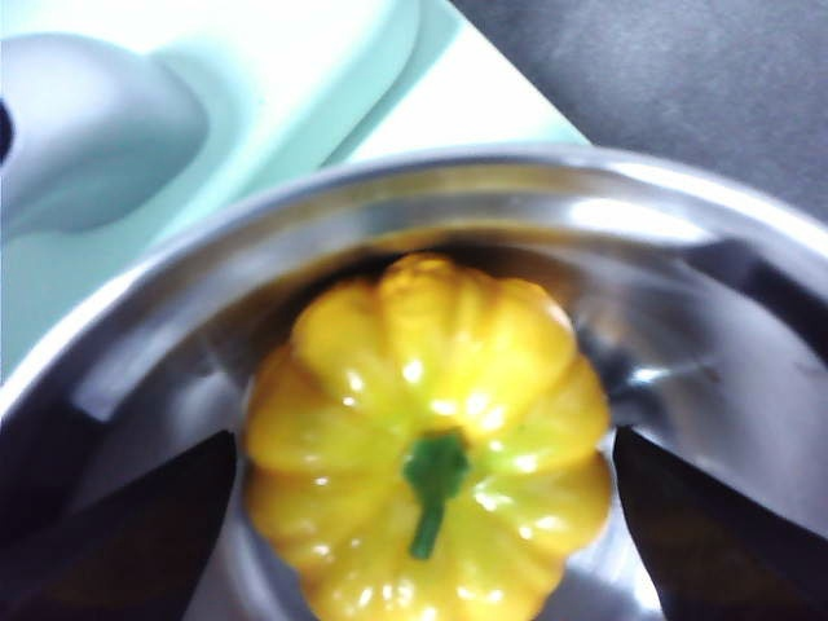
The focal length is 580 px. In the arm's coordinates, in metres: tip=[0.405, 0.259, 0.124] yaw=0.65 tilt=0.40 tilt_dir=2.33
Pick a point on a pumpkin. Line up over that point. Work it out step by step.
Pumpkin: at (434, 506)
Going straight down, the gripper lands at: (429, 448)
Gap right in the image ≈ 0.001 m
Gap up in the image ≈ -0.005 m
Image right, in the arm's axes = (cos(yaw), sin(yaw)) = (cos(0.65), sin(0.65)) = (0.796, 0.605)
Image up, in the arm's axes = (-sin(yaw), cos(yaw)) = (-0.605, 0.796)
Move = gap right × image right + gap up × image up = 0.001 × (0.796, 0.605) + (-0.005) × (-0.605, 0.796) = (0.004, -0.003) m
Goal = tip + move = (0.405, 0.259) + (0.004, -0.003) = (0.409, 0.256) m
Distance to move = √(0.004² + (-0.003)²) = 0.005 m
Lined up already (within 0.02 m)? 0.005 < 0.02, so yes
